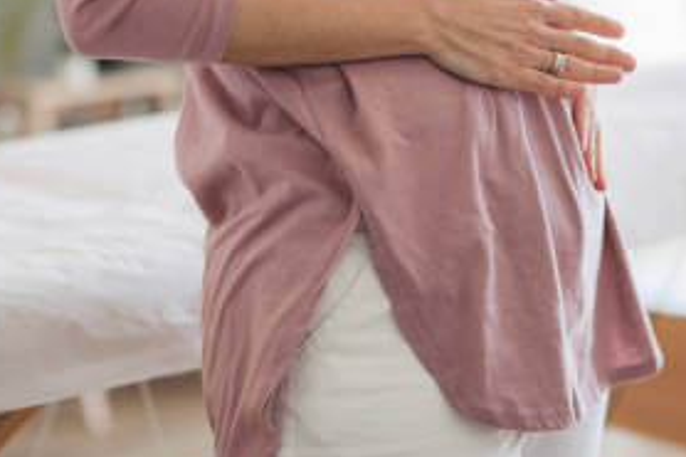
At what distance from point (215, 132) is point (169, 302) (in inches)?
14.6

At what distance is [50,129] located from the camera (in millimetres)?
2992

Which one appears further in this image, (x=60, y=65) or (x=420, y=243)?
(x=60, y=65)

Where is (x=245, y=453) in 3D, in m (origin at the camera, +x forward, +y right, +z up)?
(0.96, -0.06, -0.14)

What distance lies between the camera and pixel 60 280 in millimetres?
1292

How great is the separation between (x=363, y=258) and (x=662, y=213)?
754 millimetres

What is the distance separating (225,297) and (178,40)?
18 cm

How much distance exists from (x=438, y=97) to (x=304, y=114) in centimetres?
8

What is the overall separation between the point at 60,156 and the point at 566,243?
0.92 m

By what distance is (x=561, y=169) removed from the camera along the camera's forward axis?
995 millimetres

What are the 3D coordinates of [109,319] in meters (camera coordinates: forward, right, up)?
(1.30, -0.19, -0.08)

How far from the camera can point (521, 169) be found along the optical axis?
3.17ft

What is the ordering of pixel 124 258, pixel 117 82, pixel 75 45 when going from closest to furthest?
1. pixel 75 45
2. pixel 124 258
3. pixel 117 82

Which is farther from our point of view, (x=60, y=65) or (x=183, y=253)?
(x=60, y=65)

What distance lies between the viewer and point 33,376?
4.17 ft

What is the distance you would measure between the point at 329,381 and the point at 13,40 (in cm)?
234

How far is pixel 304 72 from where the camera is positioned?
95cm

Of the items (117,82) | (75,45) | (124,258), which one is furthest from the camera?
(117,82)

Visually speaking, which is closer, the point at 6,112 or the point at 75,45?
the point at 75,45

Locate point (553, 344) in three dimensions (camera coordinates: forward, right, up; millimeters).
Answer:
(979, 136, -75)

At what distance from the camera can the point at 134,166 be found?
5.68 ft

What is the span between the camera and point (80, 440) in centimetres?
272

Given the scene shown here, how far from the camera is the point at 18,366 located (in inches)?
49.6
